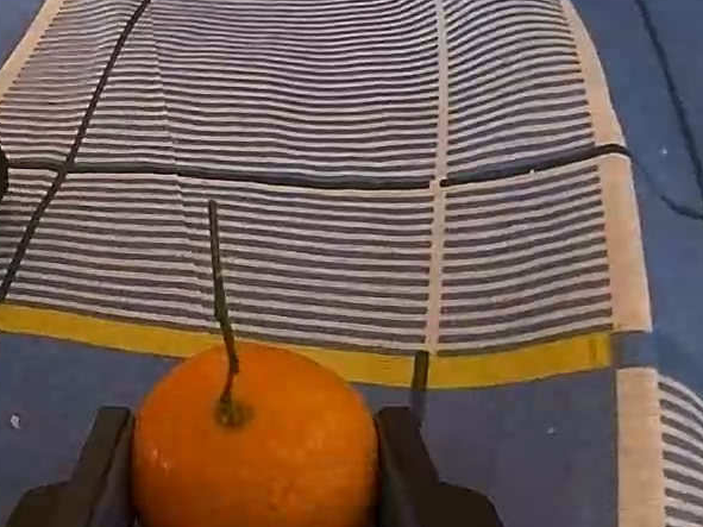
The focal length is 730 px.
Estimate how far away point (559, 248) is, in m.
0.138
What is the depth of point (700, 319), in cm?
13.0
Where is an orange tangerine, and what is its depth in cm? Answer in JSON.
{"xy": [253, 468], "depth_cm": 9.6}
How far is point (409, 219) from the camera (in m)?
0.157
